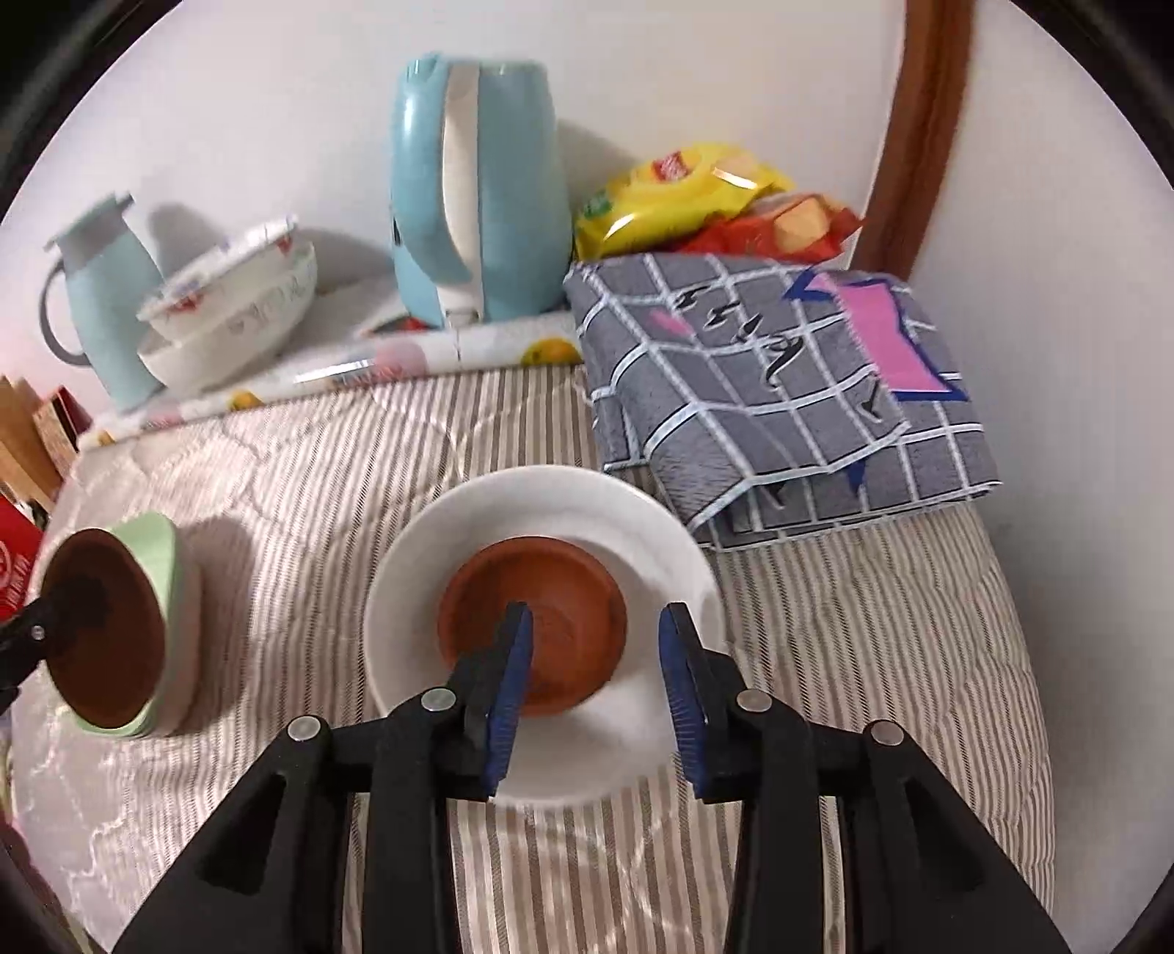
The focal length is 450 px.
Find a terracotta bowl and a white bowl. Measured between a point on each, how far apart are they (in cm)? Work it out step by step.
Terracotta bowl: pixel (572, 597), depth ≈ 16.1 cm
White bowl: pixel (666, 574), depth ≈ 16.3 cm
Offset across the image ≈ 3.5 cm
Depth offset = 16.3 − 16.1 = 0.2 cm
Distance = √(offset across the image² + depth offset²) = √(3.5² + 0.2²) = 3.5 cm
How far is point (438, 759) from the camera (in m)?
0.063
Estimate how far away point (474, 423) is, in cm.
26.8
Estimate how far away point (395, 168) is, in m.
0.172
